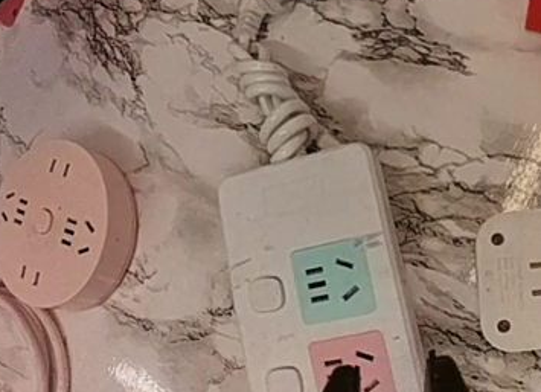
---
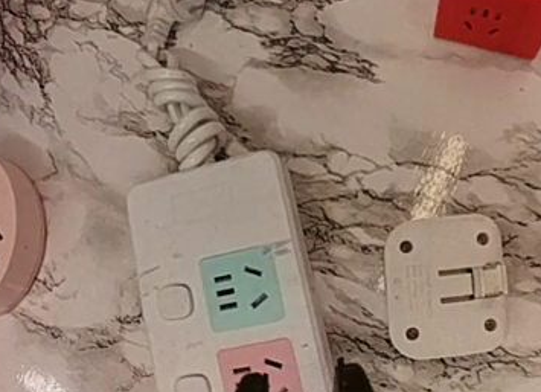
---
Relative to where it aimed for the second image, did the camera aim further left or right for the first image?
Left.
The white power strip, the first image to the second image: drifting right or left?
Left.
